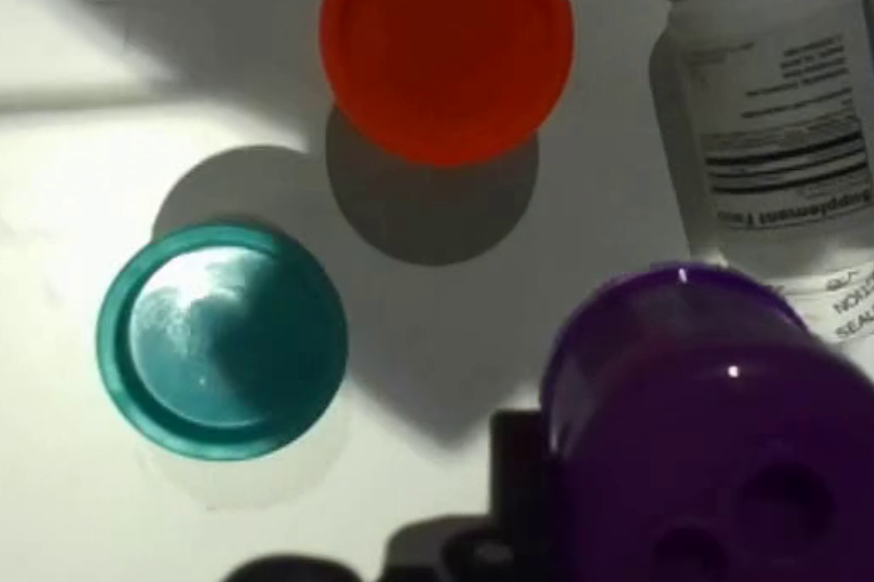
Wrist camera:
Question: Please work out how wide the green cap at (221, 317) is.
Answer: 0.05 m

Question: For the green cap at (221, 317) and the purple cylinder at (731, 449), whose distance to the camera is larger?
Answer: the green cap

